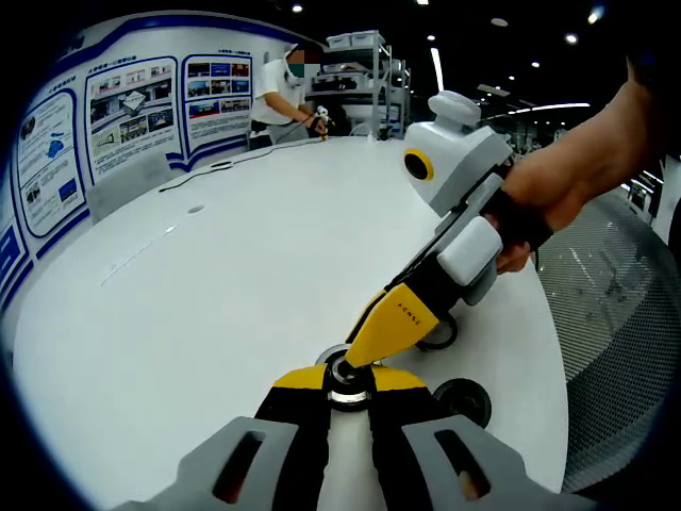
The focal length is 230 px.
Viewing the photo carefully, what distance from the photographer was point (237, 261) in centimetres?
24.3

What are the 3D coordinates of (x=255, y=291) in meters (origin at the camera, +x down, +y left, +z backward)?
(0.028, 0.086, -0.204)

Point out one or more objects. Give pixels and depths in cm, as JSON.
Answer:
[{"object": "metal wheel", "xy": [345, 385], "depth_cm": 11.6}]

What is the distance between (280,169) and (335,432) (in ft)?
2.164

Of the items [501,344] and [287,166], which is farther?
[287,166]

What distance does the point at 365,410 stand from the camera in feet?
0.387

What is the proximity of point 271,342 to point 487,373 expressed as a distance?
0.167 meters

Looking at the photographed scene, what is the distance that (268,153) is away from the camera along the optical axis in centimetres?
92.8

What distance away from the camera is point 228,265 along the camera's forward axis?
236mm

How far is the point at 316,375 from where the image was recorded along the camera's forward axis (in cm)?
9.5

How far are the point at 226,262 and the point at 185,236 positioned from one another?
0.440 ft

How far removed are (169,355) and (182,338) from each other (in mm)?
21

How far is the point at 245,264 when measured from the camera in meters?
0.238

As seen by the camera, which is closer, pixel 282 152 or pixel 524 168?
pixel 524 168

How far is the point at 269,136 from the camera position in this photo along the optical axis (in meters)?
1.338

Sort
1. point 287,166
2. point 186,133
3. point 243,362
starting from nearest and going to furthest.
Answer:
point 243,362 → point 287,166 → point 186,133

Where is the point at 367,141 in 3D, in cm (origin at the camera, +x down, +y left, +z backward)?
(-75.9, -14.2, -127.2)

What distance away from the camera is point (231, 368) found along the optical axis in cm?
13.6
